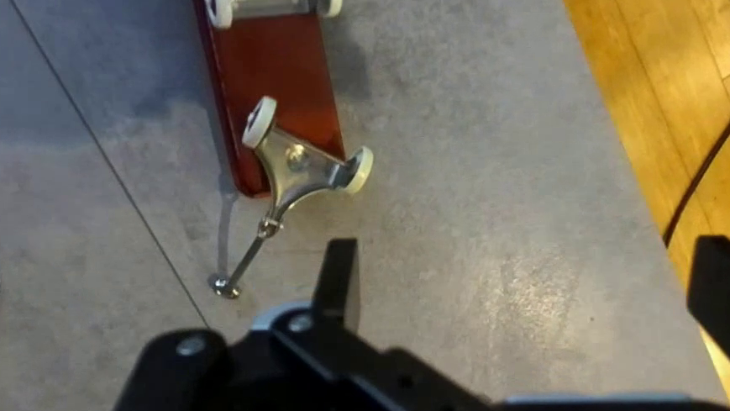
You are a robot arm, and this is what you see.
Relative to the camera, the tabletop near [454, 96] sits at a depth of 29.1 centimeters.
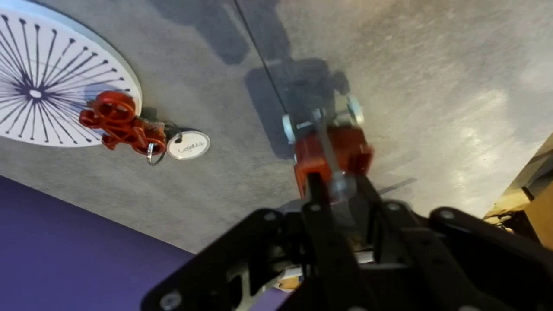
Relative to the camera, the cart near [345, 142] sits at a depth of 18.3 centimeters.
